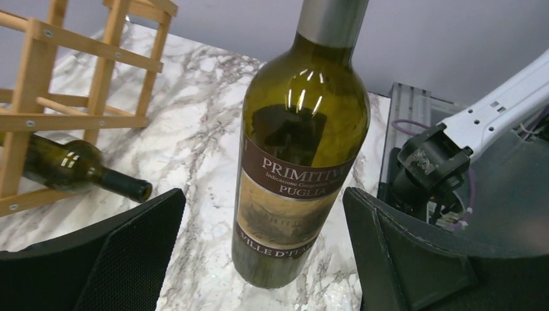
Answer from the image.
Prompt: Which side should I shove the wine rack at pixel 23,118 from, left or right, so it slides out of the frame across the closer side edge?
Response: right

Prompt: Which half of the picture (right or left) would you mask so that the part of the wine rack at pixel 23,118 stays visible?
Response: right

